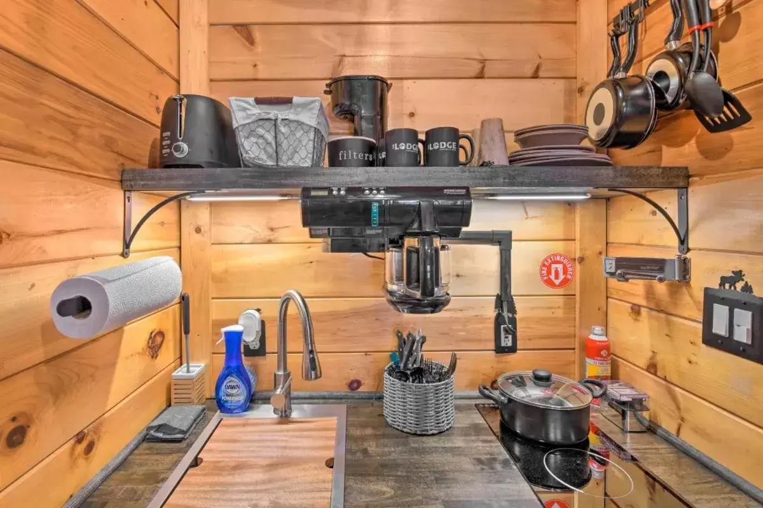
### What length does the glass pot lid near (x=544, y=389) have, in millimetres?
It measures roughly 221 mm.

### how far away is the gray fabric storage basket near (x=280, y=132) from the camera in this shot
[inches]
It's about 39.0 in away.

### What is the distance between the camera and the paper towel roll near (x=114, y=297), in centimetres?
77.0 cm from the camera.

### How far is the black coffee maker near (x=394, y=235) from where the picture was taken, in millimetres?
The black coffee maker near (x=394, y=235) sits about 981 mm away.

